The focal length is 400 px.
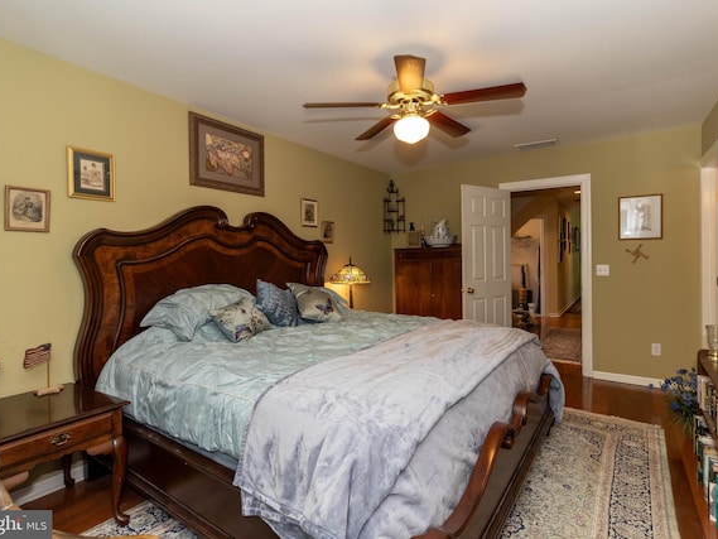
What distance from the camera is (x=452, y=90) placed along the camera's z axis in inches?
111

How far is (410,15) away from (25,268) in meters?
2.45

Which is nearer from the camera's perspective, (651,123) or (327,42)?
(327,42)

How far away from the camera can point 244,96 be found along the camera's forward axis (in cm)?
292

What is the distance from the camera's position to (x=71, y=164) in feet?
8.03

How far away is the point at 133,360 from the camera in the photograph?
2278 mm

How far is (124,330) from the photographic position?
8.45 ft

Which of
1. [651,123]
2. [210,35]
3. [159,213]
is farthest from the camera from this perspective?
[651,123]

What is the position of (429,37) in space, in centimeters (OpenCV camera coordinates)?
(38, -124, 212)

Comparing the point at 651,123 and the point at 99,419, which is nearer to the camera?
the point at 99,419

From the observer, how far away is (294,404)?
146cm

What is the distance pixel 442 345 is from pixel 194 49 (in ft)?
7.07

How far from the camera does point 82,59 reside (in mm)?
2404

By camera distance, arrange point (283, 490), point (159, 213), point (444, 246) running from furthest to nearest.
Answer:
point (444, 246) > point (159, 213) > point (283, 490)

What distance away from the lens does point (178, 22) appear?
2.01m

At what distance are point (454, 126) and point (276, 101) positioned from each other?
1352 millimetres

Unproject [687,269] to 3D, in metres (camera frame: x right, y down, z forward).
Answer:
(3.11, 0.00, 3.71)

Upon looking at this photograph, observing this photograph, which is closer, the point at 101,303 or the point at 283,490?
the point at 283,490

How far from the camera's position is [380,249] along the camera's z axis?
5.31 meters

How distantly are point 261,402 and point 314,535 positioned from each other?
1.65 ft

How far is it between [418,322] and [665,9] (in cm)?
226

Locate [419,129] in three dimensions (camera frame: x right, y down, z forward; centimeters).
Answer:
(33, -77, 219)

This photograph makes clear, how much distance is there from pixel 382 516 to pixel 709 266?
3973 mm
